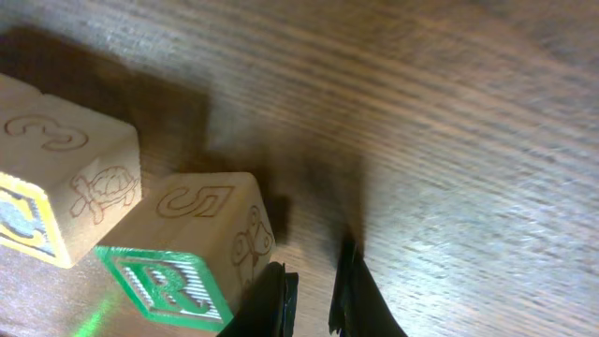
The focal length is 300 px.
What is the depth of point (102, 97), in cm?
8.3
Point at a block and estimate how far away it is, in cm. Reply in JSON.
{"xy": [183, 253], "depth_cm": 6.4}
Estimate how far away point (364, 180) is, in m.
0.078
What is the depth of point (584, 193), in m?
0.066
